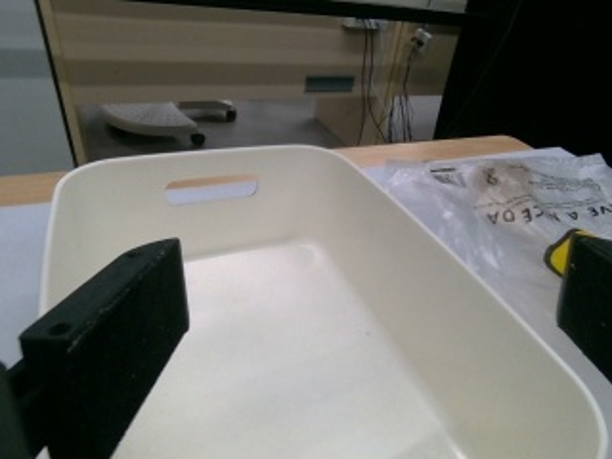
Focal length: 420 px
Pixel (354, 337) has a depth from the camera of 300 mm.
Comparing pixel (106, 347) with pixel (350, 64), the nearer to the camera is pixel (106, 347).
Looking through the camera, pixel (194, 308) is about 306 mm away.
